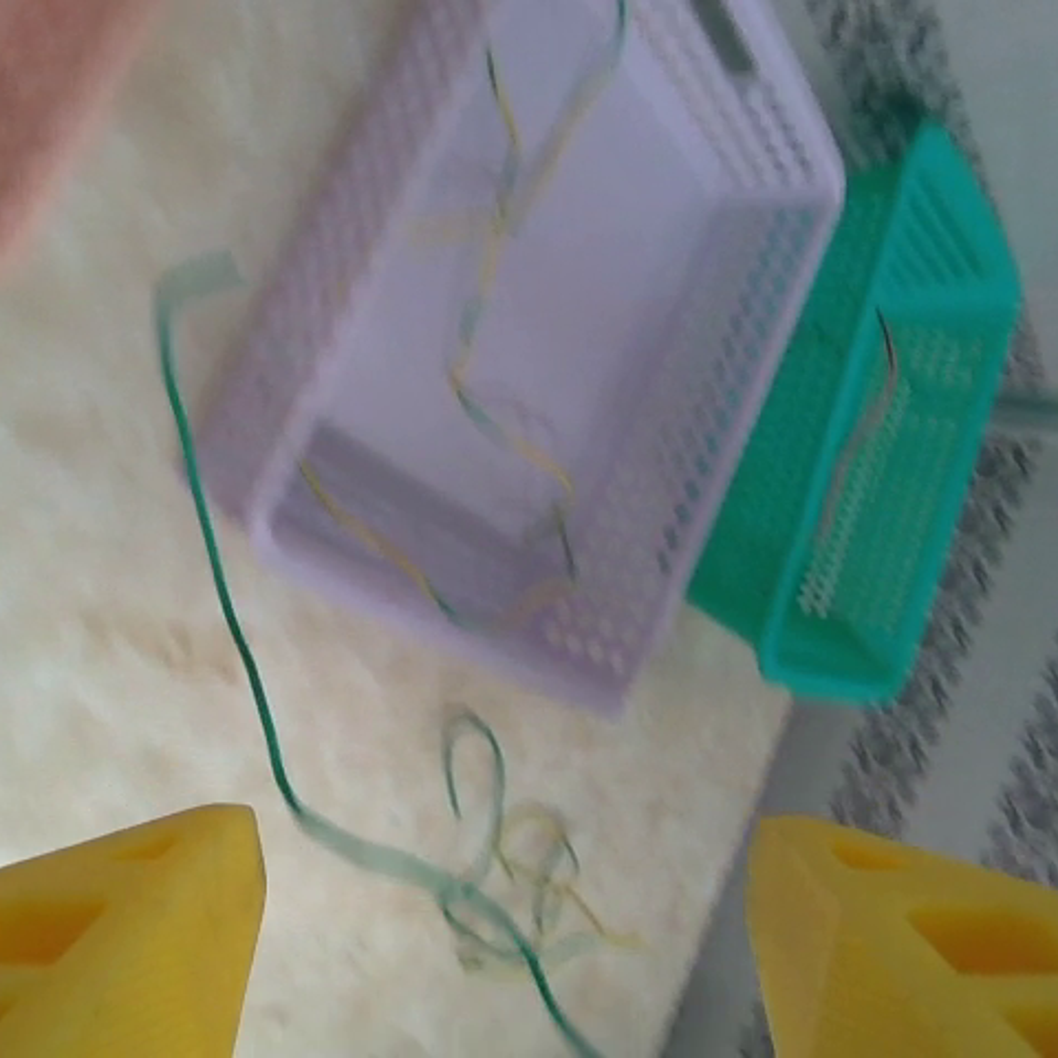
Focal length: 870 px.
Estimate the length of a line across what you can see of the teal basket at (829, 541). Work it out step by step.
True size ≈ 35.8 cm
Edges: (779, 682), (976, 182)
Apparent size = √((976 - 779)² + (682 - 182)²) = 537 px
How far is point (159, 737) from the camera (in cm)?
36.3
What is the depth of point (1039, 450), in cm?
82.3
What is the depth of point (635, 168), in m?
0.48
